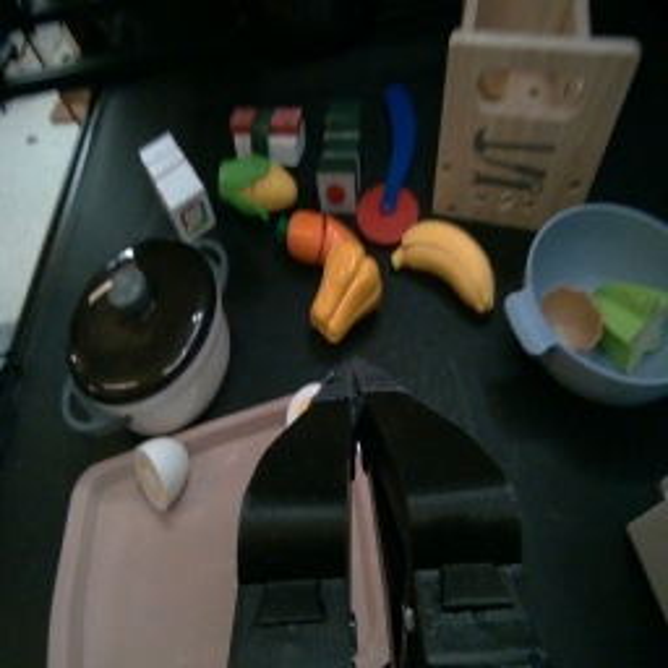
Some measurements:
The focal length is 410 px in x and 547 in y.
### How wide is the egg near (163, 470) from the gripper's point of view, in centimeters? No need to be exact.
About 4 centimeters

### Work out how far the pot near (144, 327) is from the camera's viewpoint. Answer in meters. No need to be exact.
About 0.29 meters

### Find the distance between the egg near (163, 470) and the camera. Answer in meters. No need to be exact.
About 0.28 meters

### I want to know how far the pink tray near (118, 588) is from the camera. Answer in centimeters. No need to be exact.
About 27 centimeters

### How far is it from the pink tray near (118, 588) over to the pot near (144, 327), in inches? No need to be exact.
About 5 inches

